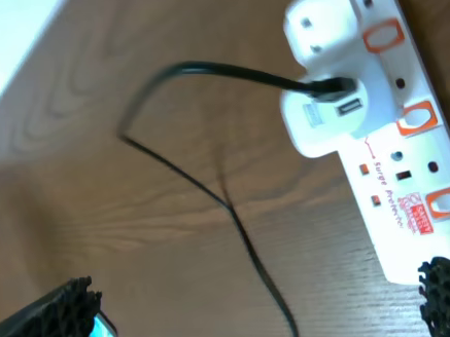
How far is the white adapter from my fingertips? Measure in cm.
13.7 cm
